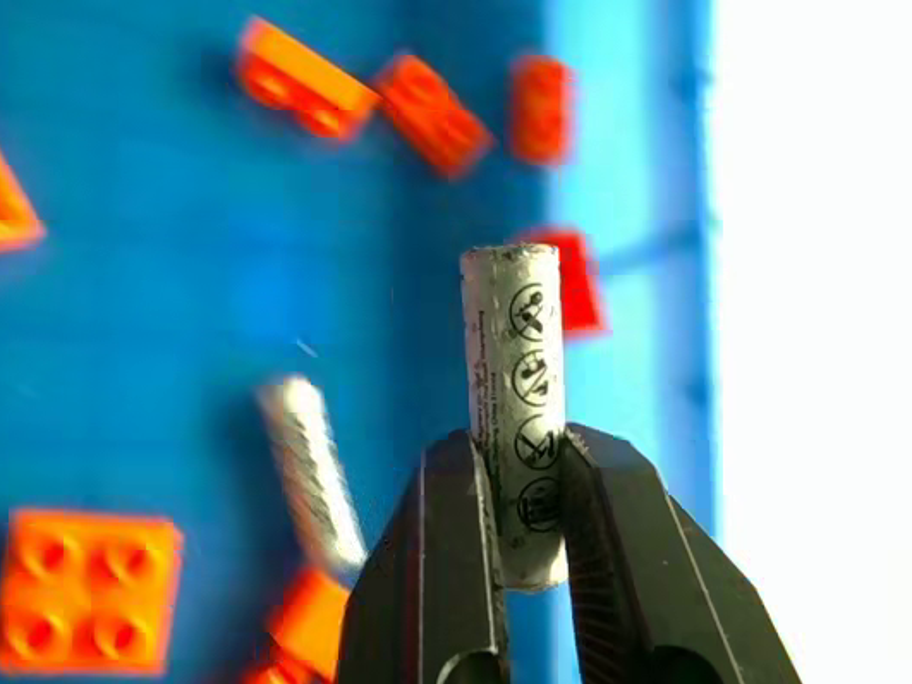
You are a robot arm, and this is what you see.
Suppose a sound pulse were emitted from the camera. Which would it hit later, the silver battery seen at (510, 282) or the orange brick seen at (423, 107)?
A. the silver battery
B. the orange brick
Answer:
B.
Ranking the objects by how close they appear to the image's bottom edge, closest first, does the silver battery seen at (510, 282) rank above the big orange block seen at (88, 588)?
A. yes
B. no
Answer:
B.
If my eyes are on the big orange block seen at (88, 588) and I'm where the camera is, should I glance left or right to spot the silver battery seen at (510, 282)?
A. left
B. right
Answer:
B.
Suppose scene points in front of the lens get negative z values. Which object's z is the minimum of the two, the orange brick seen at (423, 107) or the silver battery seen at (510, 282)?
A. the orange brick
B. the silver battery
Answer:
A.
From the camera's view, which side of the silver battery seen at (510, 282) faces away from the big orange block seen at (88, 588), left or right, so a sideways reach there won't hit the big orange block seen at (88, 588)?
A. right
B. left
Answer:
A.
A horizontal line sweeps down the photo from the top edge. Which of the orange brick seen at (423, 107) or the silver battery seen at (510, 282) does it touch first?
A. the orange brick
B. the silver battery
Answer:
A.
